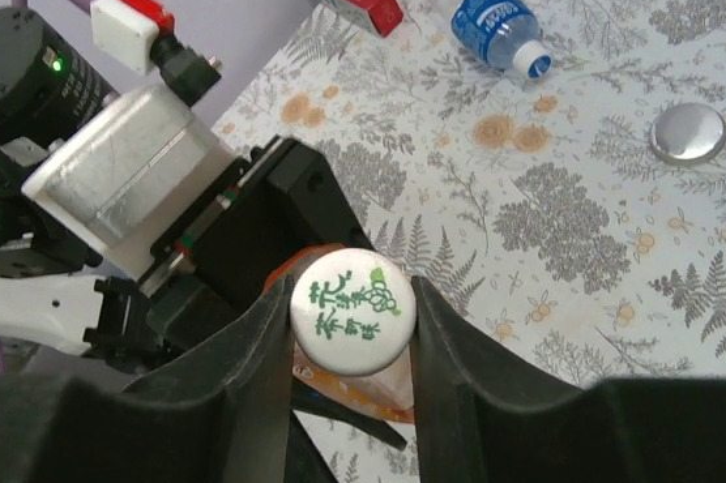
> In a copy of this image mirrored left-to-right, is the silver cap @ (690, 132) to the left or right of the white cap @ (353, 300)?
left
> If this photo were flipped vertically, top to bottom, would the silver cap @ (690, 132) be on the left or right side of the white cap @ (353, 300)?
right
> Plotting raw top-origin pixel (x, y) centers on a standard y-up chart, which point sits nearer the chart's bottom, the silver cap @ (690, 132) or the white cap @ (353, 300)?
the silver cap
